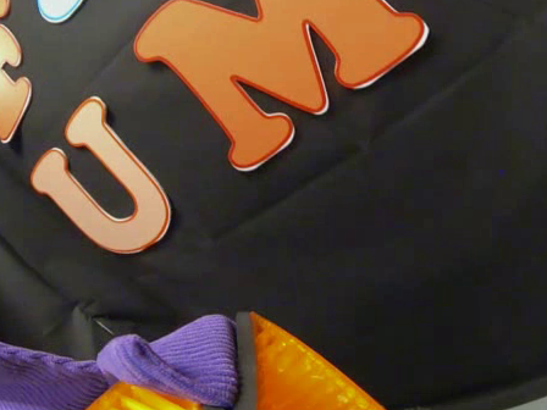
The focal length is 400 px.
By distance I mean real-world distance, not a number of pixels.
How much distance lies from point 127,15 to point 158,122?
0.22 meters

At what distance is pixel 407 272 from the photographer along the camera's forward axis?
0.66 m

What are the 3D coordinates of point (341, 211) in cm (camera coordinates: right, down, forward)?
(10.8, 1.4, 61.7)

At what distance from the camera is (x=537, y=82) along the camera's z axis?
0.48 metres

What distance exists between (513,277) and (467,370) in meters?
0.35

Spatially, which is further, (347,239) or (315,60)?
(347,239)

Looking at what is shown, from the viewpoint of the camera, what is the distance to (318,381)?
0.10 metres

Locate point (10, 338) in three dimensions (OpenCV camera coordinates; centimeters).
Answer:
(-55.5, 36.3, 67.7)

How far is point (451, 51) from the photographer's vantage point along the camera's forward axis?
0.49 metres

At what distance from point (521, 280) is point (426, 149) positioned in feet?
1.24

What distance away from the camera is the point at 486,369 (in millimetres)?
810

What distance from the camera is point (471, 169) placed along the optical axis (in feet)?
1.82

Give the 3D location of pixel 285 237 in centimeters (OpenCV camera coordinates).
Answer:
(2.0, 6.2, 65.7)

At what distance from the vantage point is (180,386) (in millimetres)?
94

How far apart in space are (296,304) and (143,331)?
1.271 feet

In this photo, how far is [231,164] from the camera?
606 mm

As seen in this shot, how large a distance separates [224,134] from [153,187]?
0.17 meters

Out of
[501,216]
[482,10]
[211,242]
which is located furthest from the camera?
[211,242]

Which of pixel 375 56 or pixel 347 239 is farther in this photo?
pixel 347 239

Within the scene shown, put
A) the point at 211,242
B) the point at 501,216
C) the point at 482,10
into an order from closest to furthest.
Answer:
the point at 482,10
the point at 501,216
the point at 211,242

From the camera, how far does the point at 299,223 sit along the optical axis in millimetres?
639

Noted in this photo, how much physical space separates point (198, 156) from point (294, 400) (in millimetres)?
555

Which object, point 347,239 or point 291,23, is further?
point 347,239
